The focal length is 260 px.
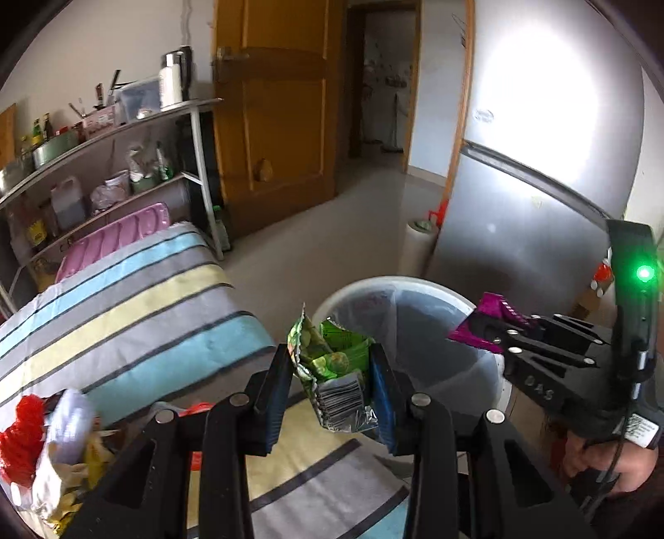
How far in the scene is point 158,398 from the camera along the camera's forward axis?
156 mm

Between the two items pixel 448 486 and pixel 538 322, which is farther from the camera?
pixel 538 322

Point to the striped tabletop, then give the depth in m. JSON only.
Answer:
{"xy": [137, 315], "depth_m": 0.218}

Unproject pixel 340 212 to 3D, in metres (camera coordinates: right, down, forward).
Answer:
(0.072, -0.445, 1.515)

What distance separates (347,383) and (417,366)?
13.82 inches

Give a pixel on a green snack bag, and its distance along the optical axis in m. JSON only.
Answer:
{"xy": [332, 360], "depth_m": 0.099}

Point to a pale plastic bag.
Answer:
(68, 427)

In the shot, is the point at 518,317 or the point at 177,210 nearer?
the point at 518,317

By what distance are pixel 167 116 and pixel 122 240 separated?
1.619ft

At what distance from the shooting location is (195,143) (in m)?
0.75

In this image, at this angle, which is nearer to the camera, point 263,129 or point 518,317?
point 518,317

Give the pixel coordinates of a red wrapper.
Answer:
[18,443]

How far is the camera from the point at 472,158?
50.9 centimetres

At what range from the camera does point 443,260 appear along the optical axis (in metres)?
0.72

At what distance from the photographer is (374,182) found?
1.99 m

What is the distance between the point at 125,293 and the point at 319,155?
1.37 meters

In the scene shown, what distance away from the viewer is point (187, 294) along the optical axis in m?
0.25

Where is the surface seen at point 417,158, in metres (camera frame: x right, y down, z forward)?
(0.861, -1.228, 2.149)

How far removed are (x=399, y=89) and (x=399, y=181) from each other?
6.279 feet

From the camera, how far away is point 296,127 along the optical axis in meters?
1.15

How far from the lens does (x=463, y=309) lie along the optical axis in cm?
30.8
